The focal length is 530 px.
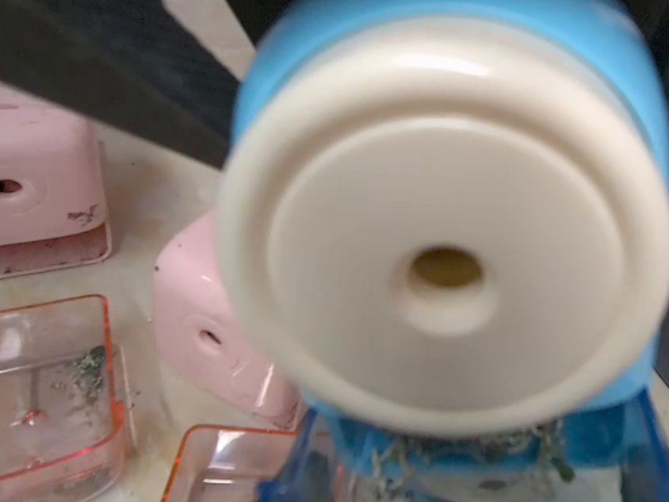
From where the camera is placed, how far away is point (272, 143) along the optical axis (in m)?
0.05

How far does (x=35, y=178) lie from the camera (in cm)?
22.5

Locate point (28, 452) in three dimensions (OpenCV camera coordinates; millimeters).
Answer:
(-101, 63, 228)

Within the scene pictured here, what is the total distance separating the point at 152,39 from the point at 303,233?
0.03 meters

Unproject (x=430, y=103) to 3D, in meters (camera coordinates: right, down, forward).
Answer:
(0.008, -0.012, 0.045)

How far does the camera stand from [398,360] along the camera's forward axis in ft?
0.20

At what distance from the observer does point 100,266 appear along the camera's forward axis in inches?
11.12

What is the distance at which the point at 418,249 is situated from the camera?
0.174 ft

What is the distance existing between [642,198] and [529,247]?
0.01 m

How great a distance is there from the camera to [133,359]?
254 mm

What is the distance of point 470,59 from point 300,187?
19 millimetres

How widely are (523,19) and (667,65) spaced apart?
0.03 meters

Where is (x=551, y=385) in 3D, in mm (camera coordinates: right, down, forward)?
(24, 14, 58)

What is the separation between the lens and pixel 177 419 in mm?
239

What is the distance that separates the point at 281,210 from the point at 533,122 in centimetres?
2.5

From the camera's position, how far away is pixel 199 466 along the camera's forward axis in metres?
0.23

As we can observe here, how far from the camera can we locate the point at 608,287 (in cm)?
5.0

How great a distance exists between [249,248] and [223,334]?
5.39 inches
